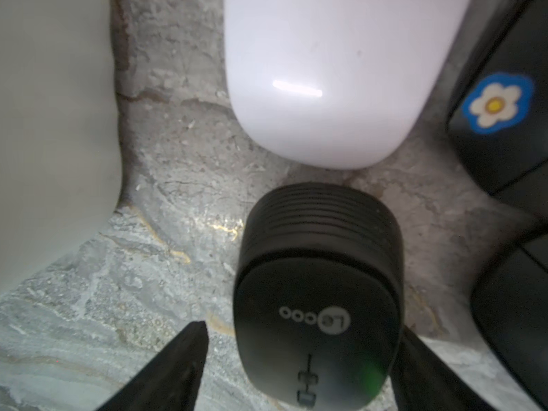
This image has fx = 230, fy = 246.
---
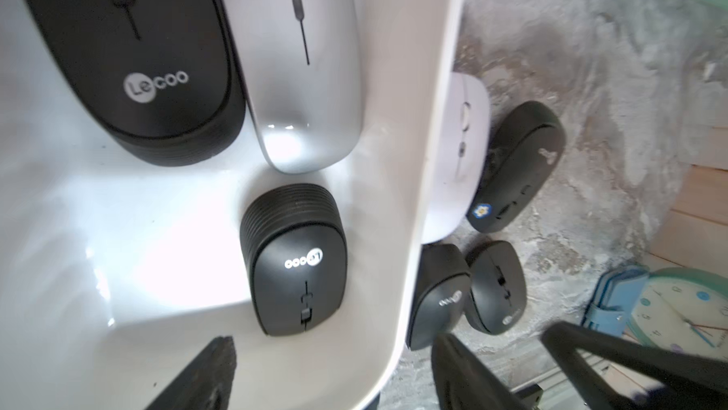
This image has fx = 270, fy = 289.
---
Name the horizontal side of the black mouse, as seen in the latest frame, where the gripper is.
Left
